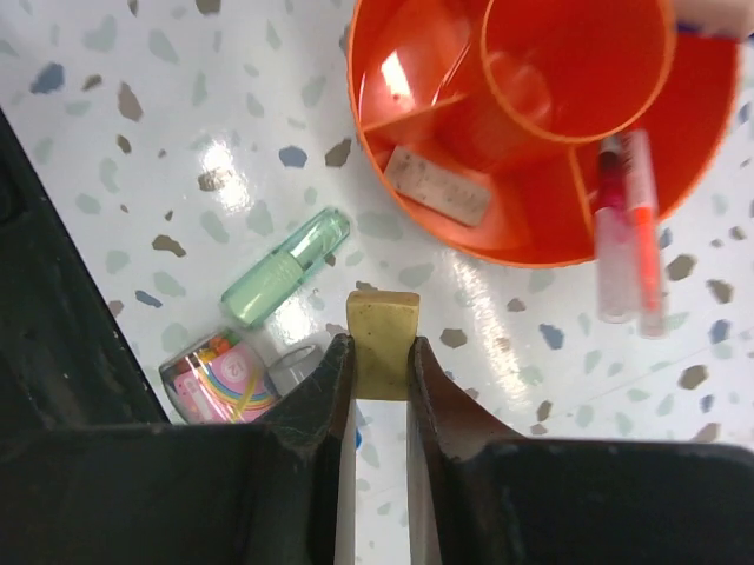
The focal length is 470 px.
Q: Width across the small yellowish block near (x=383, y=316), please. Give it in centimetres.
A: Just about 1.7 centimetres.
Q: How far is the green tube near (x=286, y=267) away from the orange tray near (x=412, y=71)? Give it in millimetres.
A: The distance is about 126 millimetres.
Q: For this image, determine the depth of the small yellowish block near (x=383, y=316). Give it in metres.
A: Around 0.134 metres.
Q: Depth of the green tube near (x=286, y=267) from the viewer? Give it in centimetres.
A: It's 25.9 centimetres away.
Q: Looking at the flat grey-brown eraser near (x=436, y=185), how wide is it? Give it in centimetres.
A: I'd estimate 2.0 centimetres.
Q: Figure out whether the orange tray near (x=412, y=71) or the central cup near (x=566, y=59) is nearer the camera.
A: The closer one is the central cup.
